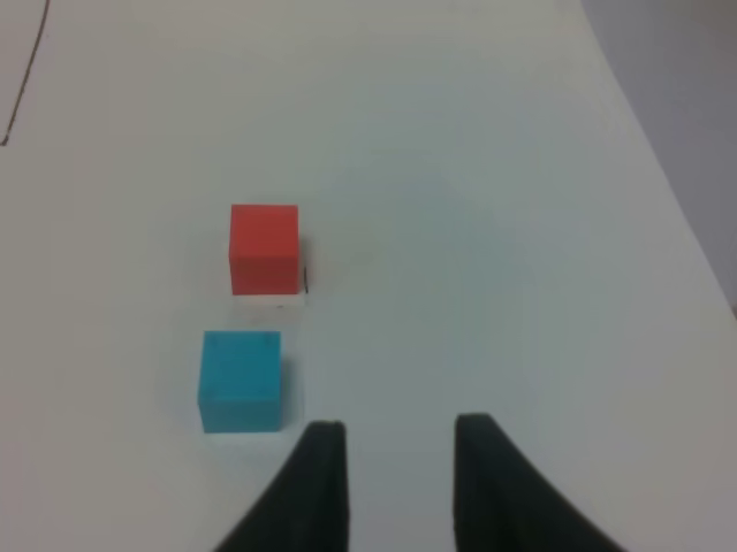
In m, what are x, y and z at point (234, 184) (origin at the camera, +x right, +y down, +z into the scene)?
(-0.096, -0.065, 0.495)

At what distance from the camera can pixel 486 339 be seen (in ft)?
1.421

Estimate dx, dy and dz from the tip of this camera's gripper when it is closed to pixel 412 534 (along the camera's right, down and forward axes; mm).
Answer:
(18, 99, 234)

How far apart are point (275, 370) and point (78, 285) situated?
0.490 ft

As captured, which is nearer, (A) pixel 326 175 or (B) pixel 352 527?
(B) pixel 352 527

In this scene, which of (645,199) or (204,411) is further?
(645,199)

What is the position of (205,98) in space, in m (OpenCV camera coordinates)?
(-0.129, -0.140, 0.550)

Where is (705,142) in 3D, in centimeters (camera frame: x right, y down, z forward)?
(24.0, -9.7, 50.8)

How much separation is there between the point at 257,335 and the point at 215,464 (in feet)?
0.228

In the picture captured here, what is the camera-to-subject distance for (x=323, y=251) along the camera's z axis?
0.464m

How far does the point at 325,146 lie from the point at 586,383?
255mm

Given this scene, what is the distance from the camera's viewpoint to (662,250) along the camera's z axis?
497 mm

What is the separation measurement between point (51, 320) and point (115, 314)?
0.035 metres

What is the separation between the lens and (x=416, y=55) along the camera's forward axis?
61.6 cm

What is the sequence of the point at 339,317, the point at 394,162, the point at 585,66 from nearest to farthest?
the point at 339,317 → the point at 394,162 → the point at 585,66

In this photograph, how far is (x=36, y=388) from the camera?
1.256 feet

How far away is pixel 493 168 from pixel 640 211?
0.366 feet

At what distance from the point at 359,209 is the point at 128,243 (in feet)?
0.508

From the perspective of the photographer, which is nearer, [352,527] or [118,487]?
[118,487]

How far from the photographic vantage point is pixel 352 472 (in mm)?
371

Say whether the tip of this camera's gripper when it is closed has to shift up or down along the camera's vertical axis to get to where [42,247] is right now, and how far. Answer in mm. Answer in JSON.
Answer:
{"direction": "up", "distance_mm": 48}

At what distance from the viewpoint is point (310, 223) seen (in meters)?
0.479

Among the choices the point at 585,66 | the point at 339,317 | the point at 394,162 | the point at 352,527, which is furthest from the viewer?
the point at 585,66

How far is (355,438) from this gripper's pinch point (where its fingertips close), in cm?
27.0

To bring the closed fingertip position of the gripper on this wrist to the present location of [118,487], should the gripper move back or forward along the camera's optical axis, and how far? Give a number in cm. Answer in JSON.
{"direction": "back", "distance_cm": 2.6}

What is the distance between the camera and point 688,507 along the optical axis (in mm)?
91

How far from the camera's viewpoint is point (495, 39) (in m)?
0.645
